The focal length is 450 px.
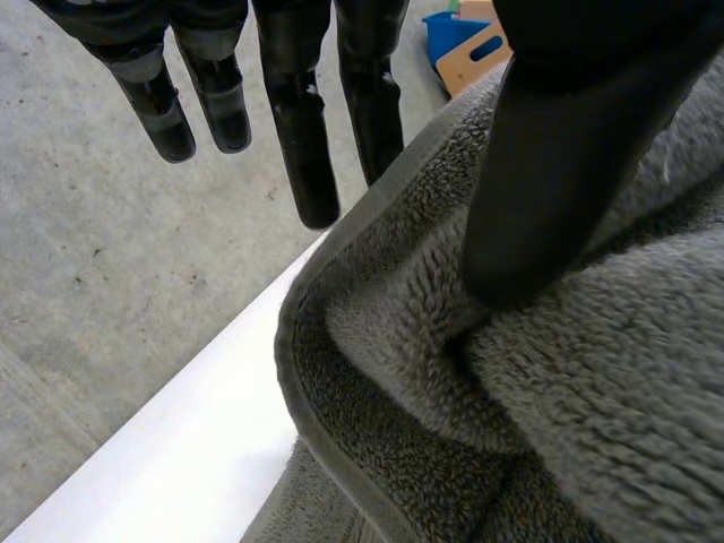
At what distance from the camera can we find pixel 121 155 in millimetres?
551

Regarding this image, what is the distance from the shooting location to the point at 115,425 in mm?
472

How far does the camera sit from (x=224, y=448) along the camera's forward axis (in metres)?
0.33

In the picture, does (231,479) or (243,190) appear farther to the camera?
(243,190)

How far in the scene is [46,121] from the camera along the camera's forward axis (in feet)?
1.63

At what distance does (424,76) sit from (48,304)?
43.45 inches

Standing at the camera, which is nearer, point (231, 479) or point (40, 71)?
point (231, 479)

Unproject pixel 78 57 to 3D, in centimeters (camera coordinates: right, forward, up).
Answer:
(-35.0, 54.2, 26.9)

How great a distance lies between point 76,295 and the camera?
0.48 meters

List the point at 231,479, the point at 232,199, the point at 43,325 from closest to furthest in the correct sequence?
the point at 231,479
the point at 43,325
the point at 232,199

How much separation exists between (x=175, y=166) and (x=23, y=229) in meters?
0.20

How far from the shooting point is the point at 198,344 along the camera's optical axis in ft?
1.84

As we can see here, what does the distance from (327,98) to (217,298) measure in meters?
0.49

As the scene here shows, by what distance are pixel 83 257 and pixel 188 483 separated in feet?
1.02

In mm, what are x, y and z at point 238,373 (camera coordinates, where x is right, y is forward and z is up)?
(-122, 432, -96)

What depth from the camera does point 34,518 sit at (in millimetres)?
391

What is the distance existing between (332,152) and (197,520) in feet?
2.33

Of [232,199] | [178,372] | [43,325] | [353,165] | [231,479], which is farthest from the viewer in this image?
[353,165]

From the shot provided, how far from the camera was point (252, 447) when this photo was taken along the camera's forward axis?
308 millimetres

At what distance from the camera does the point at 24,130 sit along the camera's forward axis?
479 millimetres

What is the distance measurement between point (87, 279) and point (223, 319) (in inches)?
6.68

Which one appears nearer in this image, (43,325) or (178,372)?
(43,325)

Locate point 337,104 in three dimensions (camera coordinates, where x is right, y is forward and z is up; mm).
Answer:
(-52, 901, 347)
